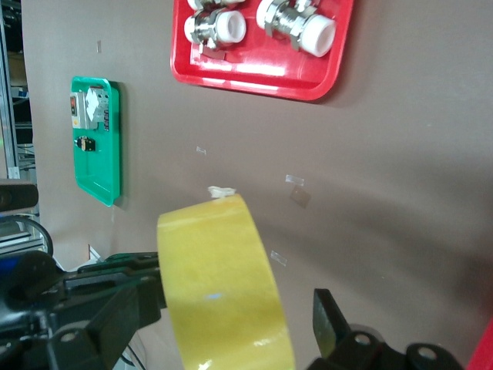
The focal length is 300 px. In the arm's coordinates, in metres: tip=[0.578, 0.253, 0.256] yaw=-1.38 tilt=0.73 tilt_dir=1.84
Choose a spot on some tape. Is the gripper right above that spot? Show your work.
Tape: pixel (225, 307)
Spot straight below the gripper: (259, 277)
Gap right in the picture: about -0.011 m
Gap up in the picture: about -0.016 m
Picture right, in the arm's axes = (cos(yaw), sin(yaw)) = (cos(-1.38), sin(-1.38)) = (0.190, -0.982)
Picture up, in the arm's axes = (-sin(yaw), cos(yaw)) = (0.982, 0.190)
Move = gap right * picture right + gap up * picture up = -0.011 * (0.190, -0.982) + (-0.016) * (0.982, 0.190) = (-0.018, 0.008) m
New position = tip + move = (0.578, 0.253) + (-0.018, 0.008) = (0.560, 0.261) m
Length of the move = sqrt((-0.018)^2 + 0.008^2) = 0.01970 m
Lined up (within 0.02 m)? 0.01970 < 0.02, so yes
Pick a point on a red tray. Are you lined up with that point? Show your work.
Red tray: pixel (263, 65)
Spot straight below the gripper: (259, 277)
Gap right in the picture: about -0.180 m
Gap up in the picture: about 0.188 m
Picture right, in the arm's axes = (cos(yaw), sin(yaw)) = (cos(-1.38), sin(-1.38)) = (0.190, -0.982)
Picture up, in the arm's axes = (-sin(yaw), cos(yaw)) = (0.982, 0.190)
Move = gap right * picture right + gap up * picture up = -0.180 * (0.190, -0.982) + 0.188 * (0.982, 0.190) = (0.150, 0.212) m
New position = tip + move = (0.578, 0.253) + (0.150, 0.212) = (0.728, 0.465) m
Length of the move = sqrt(0.150^2 + 0.212^2) = 0.260 m
Lined up (within 0.02 m)? 0.260 >= 0.02, so no
